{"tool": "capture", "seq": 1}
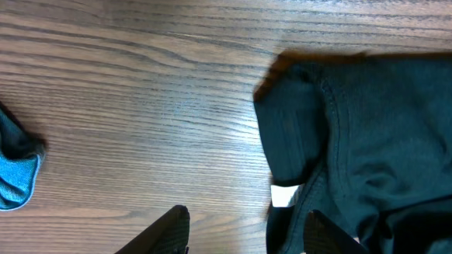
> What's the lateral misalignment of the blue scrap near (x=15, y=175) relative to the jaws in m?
0.148 m left
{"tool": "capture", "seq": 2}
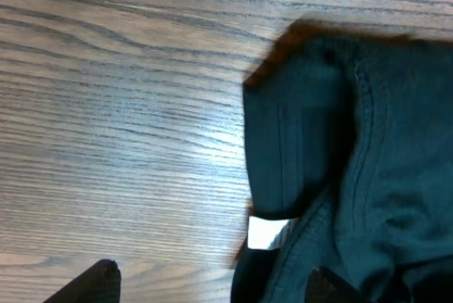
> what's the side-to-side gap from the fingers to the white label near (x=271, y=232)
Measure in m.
0.033 m right
